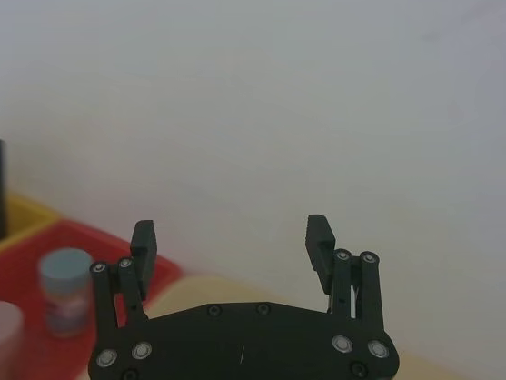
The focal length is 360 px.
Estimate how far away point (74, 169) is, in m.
0.44
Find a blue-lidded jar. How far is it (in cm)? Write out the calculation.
Location: (64, 270)
Opposite edges: (65, 248), (65, 336)
Size in the image = 336 - 248 = 88 px
Physical size ≈ 8.8 cm
Distance from the camera = focal length * physical size / size in the image = 360 * 8.8 / 88 = 36.0 cm
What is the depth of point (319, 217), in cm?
17.1
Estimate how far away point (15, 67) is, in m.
0.43
